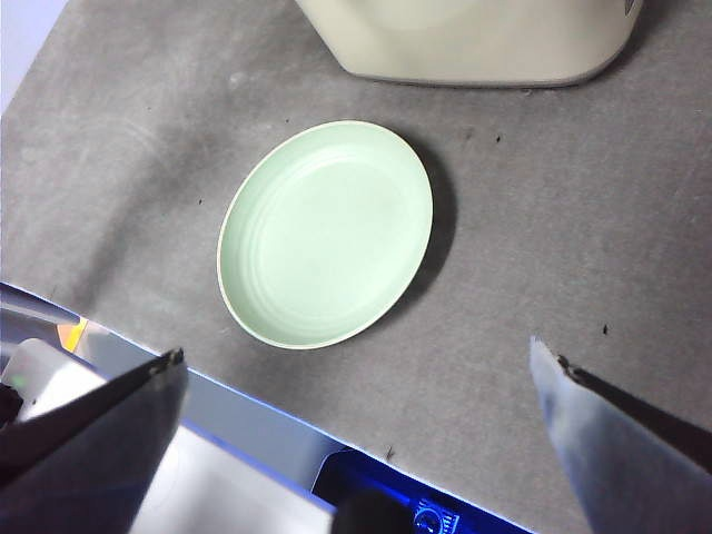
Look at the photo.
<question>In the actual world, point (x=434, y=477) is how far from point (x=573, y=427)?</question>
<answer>about 0.237 meters</answer>
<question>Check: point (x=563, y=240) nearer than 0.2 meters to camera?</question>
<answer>no</answer>
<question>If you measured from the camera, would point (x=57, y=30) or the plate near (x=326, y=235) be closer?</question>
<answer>the plate near (x=326, y=235)</answer>
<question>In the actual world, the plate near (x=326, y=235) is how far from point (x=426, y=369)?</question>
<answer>about 0.142 meters</answer>
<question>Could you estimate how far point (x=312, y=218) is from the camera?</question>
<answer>about 0.433 meters</answer>
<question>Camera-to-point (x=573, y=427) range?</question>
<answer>about 0.113 meters</answer>
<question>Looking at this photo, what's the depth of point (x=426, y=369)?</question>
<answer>about 0.352 meters</answer>
